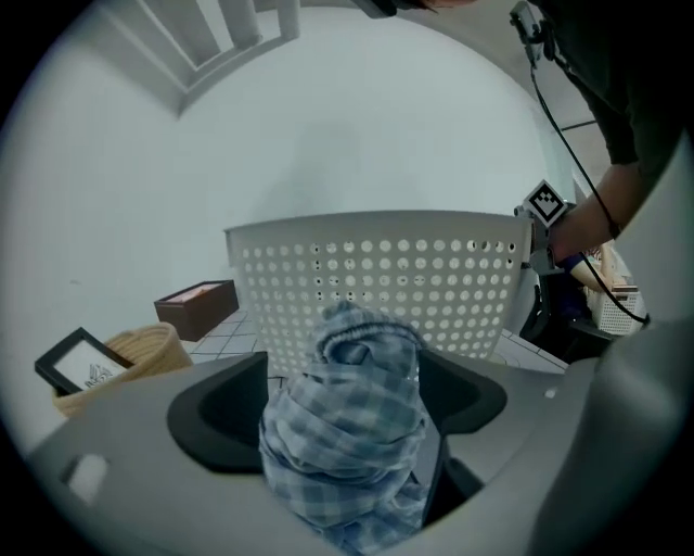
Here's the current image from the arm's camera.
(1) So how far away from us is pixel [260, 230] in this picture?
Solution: 14.8 cm
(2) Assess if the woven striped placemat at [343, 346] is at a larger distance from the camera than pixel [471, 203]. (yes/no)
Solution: I'd need a view that shows the woven striped placemat, and this one doesn't.
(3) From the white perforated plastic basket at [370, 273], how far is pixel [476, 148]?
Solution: 95.5 cm
